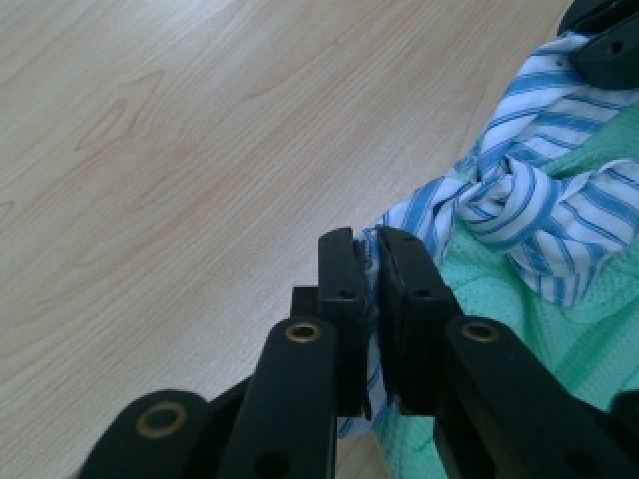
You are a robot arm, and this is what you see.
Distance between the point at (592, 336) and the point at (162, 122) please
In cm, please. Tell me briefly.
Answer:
From the point at (592, 336) to the point at (162, 122) it is 22.0 cm.
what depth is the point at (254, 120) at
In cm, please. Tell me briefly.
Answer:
The estimated depth of the point at (254, 120) from the camera is 21.9 cm.
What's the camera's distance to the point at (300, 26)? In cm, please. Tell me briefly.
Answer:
The point at (300, 26) appears at a camera distance of 24.1 cm.
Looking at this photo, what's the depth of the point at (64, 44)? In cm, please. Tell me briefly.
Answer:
From where the picture was taken, the point at (64, 44) is about 23.8 cm away.
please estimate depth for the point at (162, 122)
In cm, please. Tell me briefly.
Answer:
The estimated depth of the point at (162, 122) from the camera is 22.0 cm.
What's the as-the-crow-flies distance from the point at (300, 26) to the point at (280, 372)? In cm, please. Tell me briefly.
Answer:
The distance of the point at (300, 26) from the point at (280, 372) is about 22.5 cm.
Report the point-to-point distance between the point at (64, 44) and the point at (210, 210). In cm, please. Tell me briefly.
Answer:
The distance from the point at (64, 44) to the point at (210, 210) is 13.5 cm.
